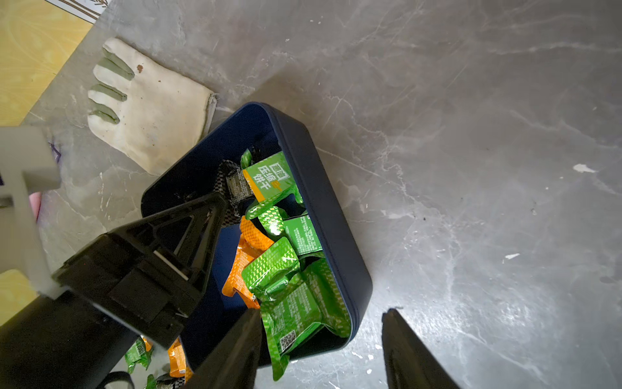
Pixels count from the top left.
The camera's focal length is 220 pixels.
Q: Distance of the green packet located at (296, 316) from the gripper fingertips (inches)?
A: 3.7 in
